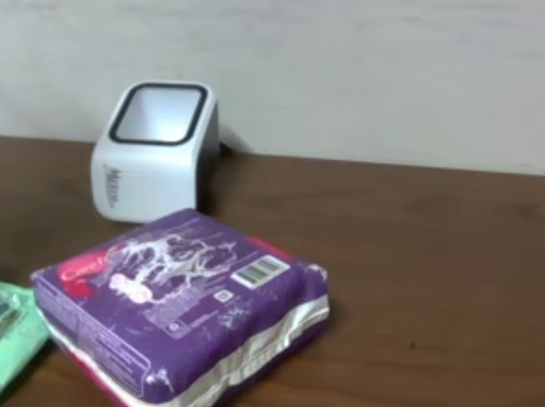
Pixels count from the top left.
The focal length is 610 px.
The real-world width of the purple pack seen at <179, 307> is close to 11.9 cm.
